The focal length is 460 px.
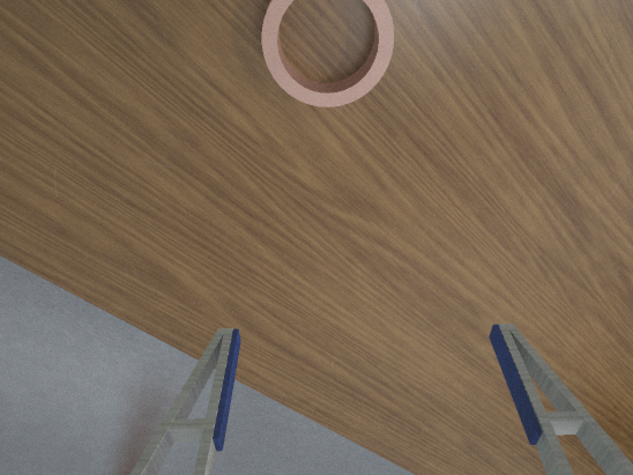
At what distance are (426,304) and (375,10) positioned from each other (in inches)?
13.49

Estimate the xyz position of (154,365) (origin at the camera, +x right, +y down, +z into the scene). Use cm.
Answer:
(-61.8, 48.9, 175.4)

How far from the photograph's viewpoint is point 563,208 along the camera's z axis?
1.534 feet

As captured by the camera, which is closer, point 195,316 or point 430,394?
point 195,316

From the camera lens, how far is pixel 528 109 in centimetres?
40.1

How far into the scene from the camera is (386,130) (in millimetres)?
412

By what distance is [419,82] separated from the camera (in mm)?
386

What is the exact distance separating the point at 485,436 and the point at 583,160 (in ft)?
1.669

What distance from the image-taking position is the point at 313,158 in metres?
0.428

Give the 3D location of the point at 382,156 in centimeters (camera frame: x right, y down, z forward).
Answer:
(6.2, -7.6, 42.8)

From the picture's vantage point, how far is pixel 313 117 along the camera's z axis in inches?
15.87

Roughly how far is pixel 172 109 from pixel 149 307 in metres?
0.256

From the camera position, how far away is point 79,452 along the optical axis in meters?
2.137

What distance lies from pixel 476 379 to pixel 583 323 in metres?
0.163

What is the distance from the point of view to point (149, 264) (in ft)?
1.654

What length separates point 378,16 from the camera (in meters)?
0.332

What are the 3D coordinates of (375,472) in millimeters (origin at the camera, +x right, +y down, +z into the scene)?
(304, 1197, 2323)

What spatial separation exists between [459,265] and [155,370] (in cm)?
155.7

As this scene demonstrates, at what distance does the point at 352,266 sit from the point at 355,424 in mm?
332
